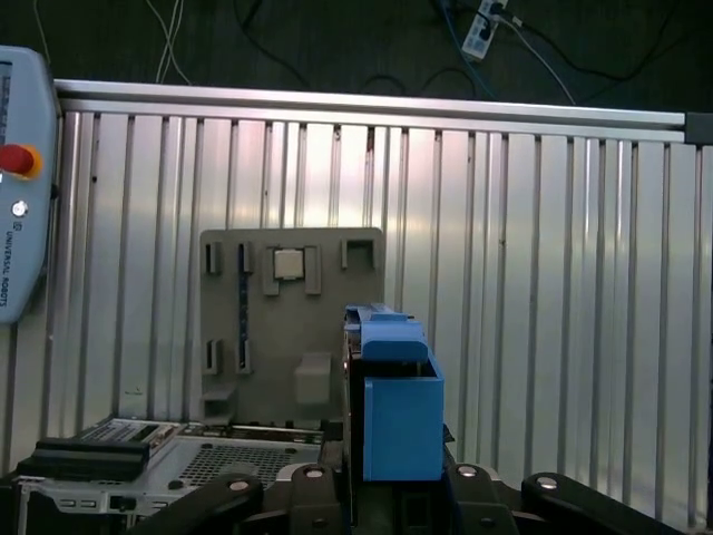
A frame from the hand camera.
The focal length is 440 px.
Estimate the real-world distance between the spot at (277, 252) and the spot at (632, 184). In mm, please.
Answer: approximately 432 mm
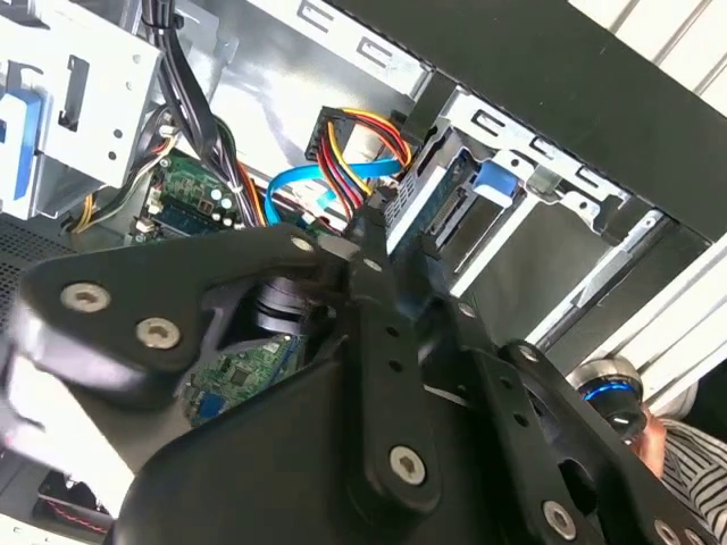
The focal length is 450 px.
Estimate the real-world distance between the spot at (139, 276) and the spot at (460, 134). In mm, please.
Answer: approximately 159 mm
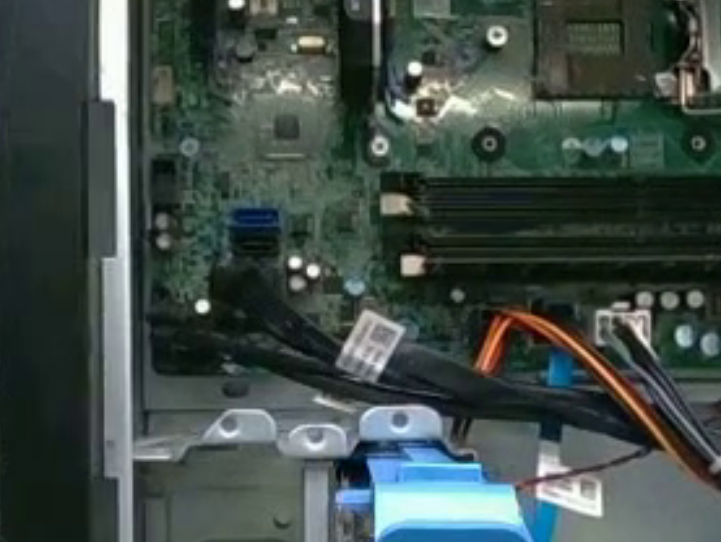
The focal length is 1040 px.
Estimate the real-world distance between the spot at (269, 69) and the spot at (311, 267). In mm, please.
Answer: approximately 73 mm
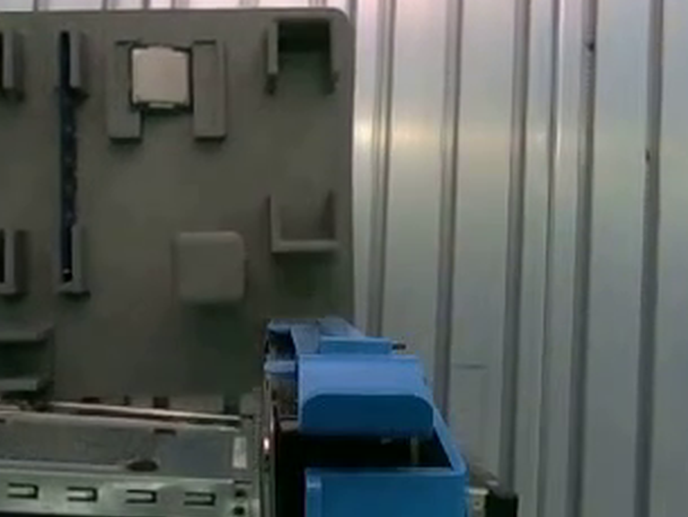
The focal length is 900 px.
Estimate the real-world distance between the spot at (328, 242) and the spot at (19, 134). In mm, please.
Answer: approximately 186 mm
